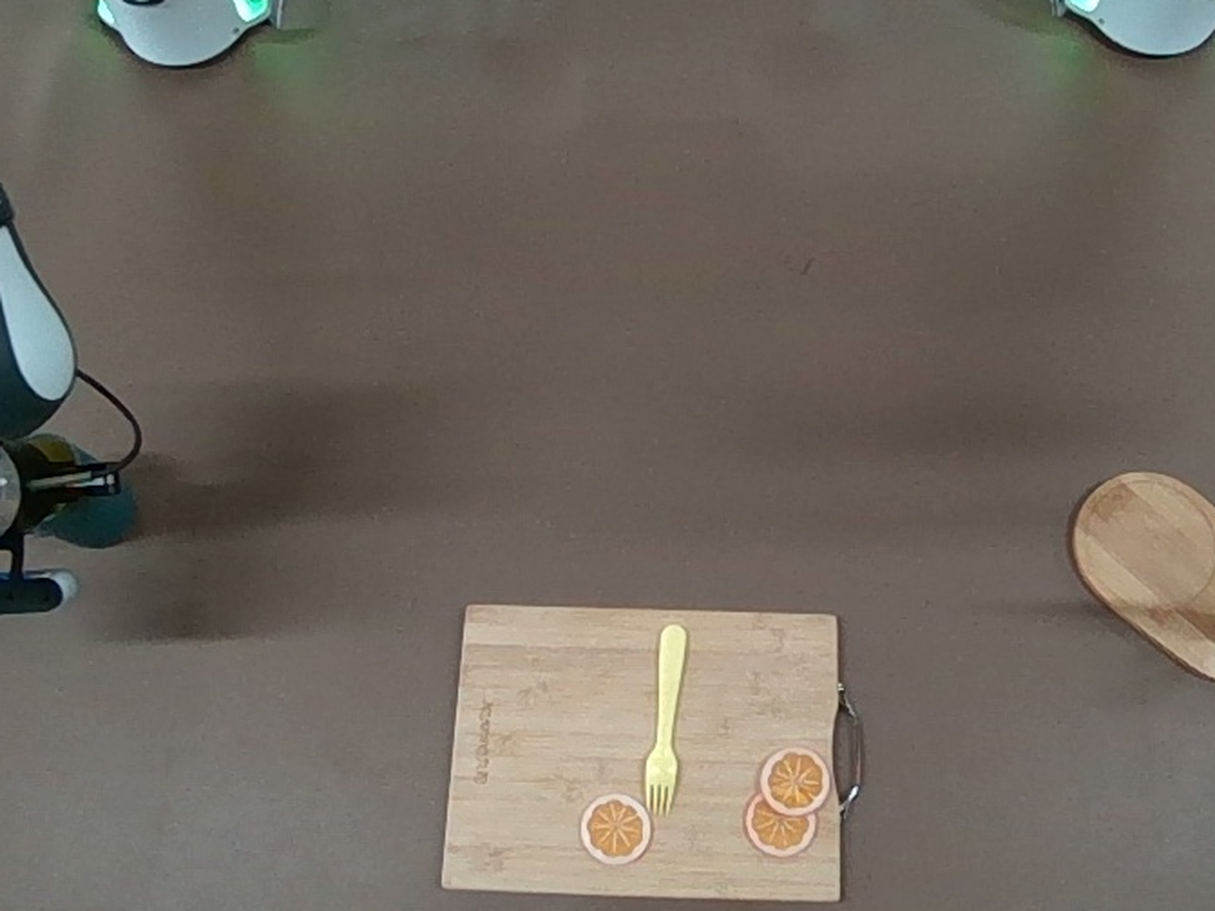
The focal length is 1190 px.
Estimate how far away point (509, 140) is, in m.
1.254
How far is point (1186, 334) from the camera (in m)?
1.158
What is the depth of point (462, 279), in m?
1.197
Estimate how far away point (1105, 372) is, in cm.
114.6
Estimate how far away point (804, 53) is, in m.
1.282
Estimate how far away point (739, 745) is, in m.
1.017
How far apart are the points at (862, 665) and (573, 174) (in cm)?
57.3
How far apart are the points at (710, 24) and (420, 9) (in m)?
0.320
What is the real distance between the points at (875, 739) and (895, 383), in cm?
33.6
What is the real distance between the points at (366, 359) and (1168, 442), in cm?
77.1
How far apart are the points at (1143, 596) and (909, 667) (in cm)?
21.9
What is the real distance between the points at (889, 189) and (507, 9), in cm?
45.9
